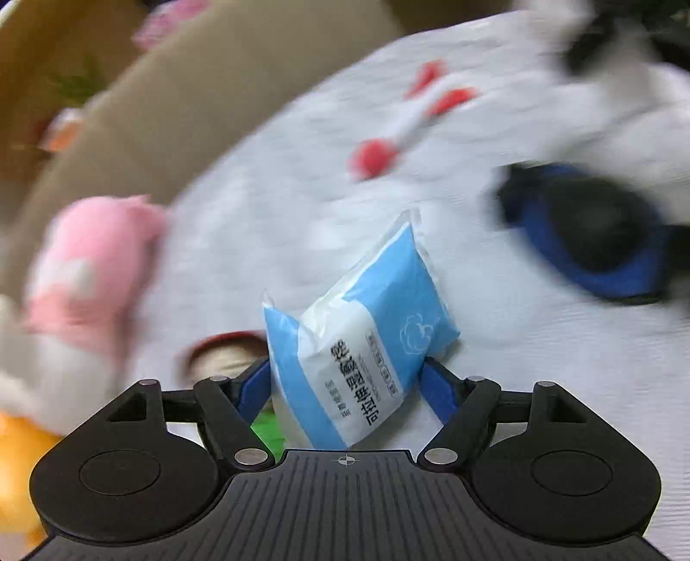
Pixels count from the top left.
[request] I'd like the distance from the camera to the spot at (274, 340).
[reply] 0.118m
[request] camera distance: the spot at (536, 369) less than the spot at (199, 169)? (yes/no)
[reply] Yes
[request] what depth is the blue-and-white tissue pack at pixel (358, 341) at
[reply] 0.120m
